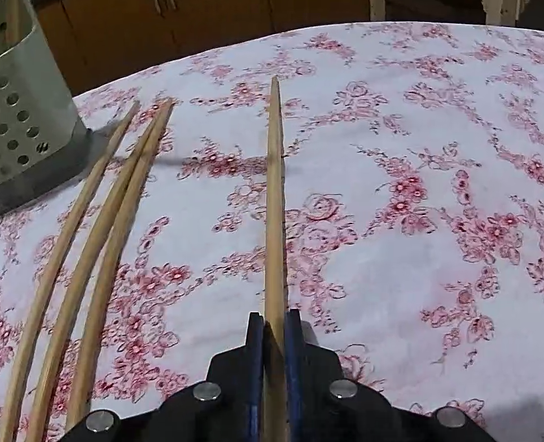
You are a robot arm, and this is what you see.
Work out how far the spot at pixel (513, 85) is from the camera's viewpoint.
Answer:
226 mm
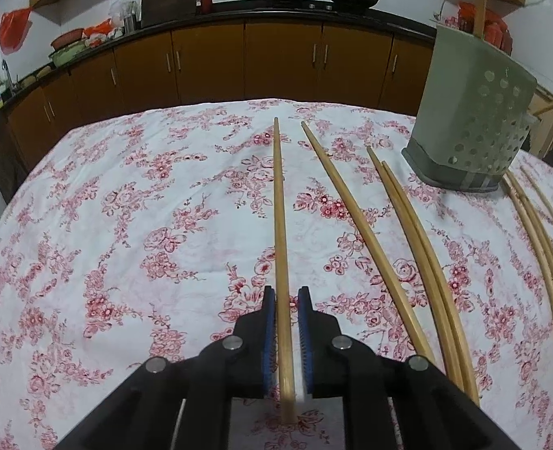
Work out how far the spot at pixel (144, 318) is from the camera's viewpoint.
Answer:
117 mm
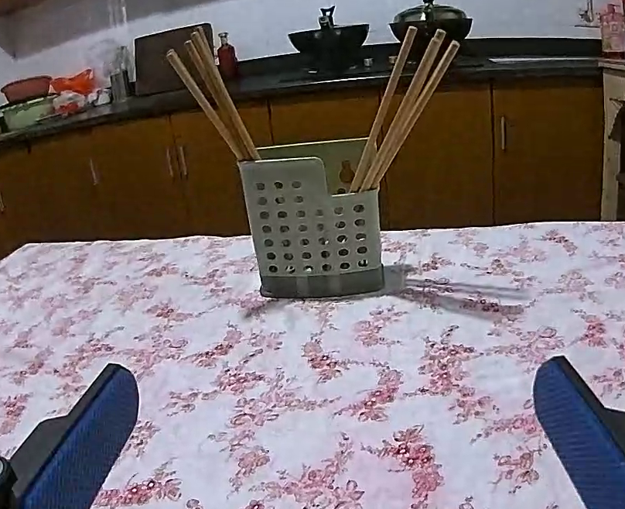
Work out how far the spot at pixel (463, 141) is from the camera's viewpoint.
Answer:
1498 mm
